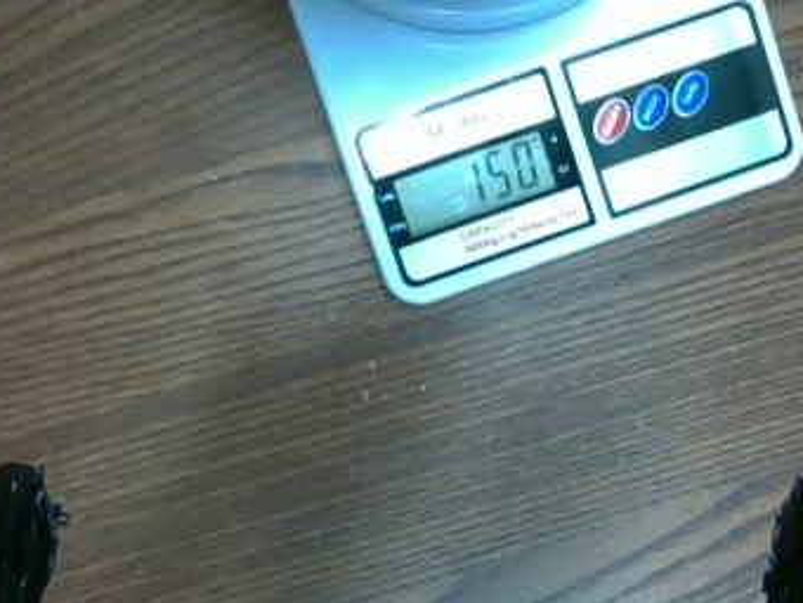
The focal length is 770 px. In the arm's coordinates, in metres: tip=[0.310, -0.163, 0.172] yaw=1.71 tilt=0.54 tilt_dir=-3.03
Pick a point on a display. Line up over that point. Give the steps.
Display: pixel (497, 176)
Spot straight below the gripper: (417, 376)
Offset right in the picture ≈ 0.026 m
Offset up in the picture ≈ 0.069 m
Picture right, in the arm's axes = (cos(yaw), sin(yaw)) = (cos(1.71), sin(1.71)) = (-0.139, 0.990)
Picture up, in the arm's axes = (-sin(yaw), cos(yaw)) = (-0.990, -0.139)
Move = offset right × picture right + offset up × picture up = 0.026 × (-0.139, 0.990) + 0.069 × (-0.990, -0.139) = (-0.072, 0.016) m
Goal = tip + move = (0.310, -0.163) + (-0.072, 0.016) = (0.238, -0.147) m
Distance to move = √((-0.072)² + 0.016²) = 0.074 m
Lined up already (within 0.02 m)? 0.074 ≥ 0.02, so no
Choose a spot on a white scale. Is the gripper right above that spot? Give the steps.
White scale: pixel (553, 131)
Spot straight below the gripper: (417, 376)
Offset right in the picture ≈ 0.045 m
Offset up in the picture ≈ 0.084 m
Picture right, in the arm's axes = (cos(yaw), sin(yaw)) = (cos(1.71), sin(1.71)) = (-0.139, 0.990)
Picture up, in the arm's axes = (-sin(yaw), cos(yaw)) = (-0.990, -0.139)
Move = offset right × picture right + offset up × picture up = 0.045 × (-0.139, 0.990) + 0.084 × (-0.990, -0.139) = (-0.089, 0.033) m
Goal = tip + move = (0.310, -0.163) + (-0.089, 0.033) = (0.221, -0.130) m
Distance to move = √((-0.089)² + 0.033²) = 0.095 m
Lined up (within 0.02 m)? 0.095 ≥ 0.02, so no
